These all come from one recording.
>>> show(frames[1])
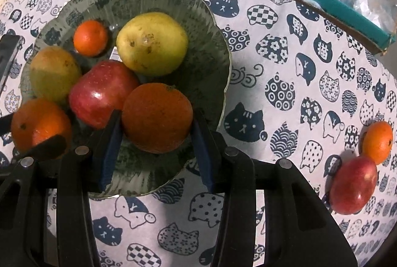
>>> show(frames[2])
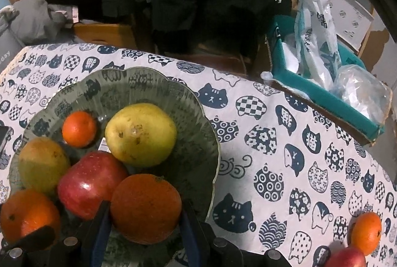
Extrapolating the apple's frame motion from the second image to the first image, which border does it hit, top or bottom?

top

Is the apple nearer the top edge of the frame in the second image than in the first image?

no

